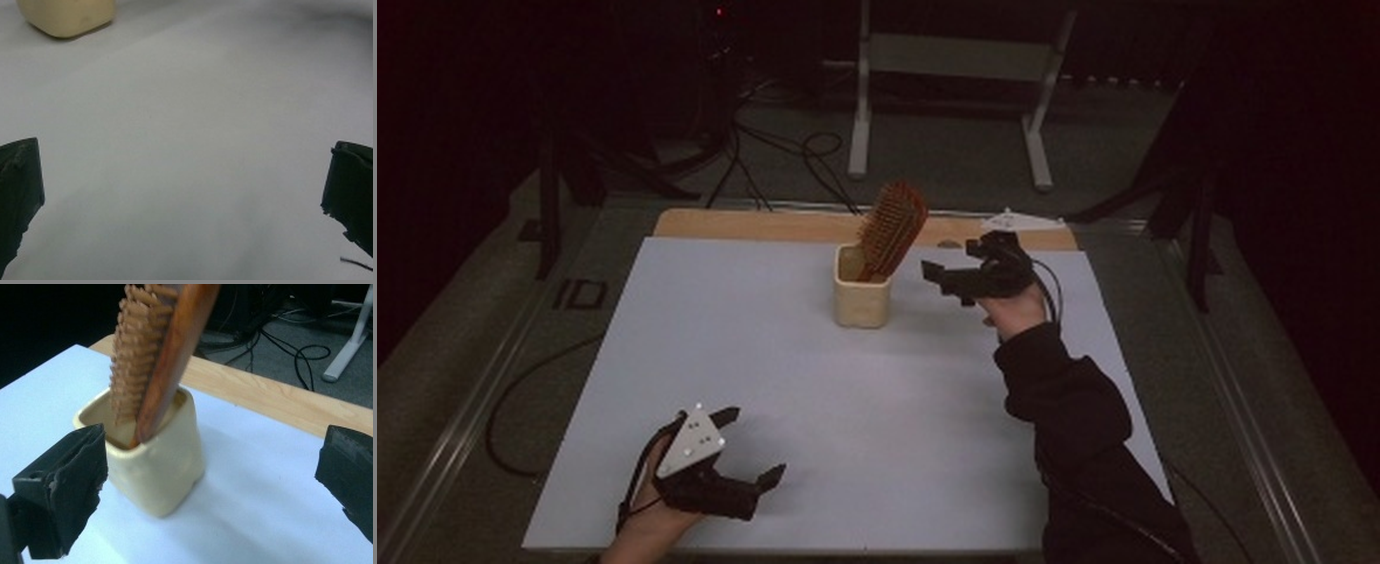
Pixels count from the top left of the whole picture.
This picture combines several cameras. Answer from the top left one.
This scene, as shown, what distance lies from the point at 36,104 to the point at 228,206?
160 millimetres

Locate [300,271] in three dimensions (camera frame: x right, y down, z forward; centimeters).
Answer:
(5.6, 6.6, 14.9)

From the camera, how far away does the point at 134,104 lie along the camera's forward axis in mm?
220

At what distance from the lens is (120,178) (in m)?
0.172

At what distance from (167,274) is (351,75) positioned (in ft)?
0.825

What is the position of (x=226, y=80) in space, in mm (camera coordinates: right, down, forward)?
(34, -52, 255)

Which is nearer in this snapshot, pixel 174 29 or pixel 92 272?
pixel 92 272

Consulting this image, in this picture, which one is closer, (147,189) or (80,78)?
(147,189)

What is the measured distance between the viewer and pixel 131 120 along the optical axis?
8.18 inches

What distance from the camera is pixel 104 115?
8.19 inches

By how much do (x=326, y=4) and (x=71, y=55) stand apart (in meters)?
0.345

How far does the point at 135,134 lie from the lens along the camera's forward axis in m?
0.199

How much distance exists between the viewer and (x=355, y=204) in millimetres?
81

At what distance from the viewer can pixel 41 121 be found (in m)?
0.196

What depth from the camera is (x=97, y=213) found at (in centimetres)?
15.4

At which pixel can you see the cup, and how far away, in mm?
(65, 7), 248 mm

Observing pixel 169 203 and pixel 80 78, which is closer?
pixel 169 203

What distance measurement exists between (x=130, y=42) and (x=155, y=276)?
22.5cm
